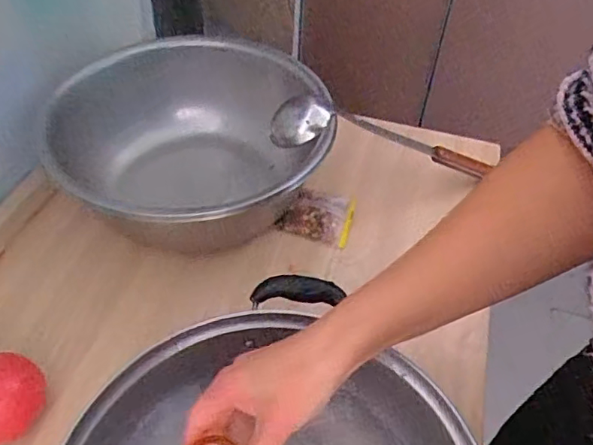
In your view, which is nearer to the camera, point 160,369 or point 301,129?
point 160,369

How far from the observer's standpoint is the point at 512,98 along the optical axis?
1.59m

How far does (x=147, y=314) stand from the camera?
51.4cm

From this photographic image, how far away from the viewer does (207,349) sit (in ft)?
1.32

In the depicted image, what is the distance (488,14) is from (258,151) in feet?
3.46

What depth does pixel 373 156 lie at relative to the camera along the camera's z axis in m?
0.64

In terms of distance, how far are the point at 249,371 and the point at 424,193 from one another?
0.35 m

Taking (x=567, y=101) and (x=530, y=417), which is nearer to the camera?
(x=567, y=101)

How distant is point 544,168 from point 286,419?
0.21 metres

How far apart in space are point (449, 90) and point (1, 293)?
135.2cm

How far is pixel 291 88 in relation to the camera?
23.54 inches

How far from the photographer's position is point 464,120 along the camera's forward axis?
1615 millimetres

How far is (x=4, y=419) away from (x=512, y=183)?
392 millimetres

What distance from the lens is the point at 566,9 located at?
144.6 cm

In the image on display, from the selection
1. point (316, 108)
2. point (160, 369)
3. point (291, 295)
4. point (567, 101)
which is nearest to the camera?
point (567, 101)

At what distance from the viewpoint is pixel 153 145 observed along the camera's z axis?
25.10 inches

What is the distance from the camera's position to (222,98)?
2.057ft

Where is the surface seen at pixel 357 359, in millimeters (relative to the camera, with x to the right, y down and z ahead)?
(37, 84, 331)

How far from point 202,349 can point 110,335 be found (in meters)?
0.14

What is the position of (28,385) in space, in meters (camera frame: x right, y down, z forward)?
(-0.204, 0.124, 0.412)

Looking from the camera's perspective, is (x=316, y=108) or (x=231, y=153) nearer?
(x=316, y=108)

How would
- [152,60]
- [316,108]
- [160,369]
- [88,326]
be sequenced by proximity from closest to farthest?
[160,369] → [88,326] → [316,108] → [152,60]

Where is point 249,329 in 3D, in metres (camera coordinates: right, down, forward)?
(-0.036, 0.082, 0.413)
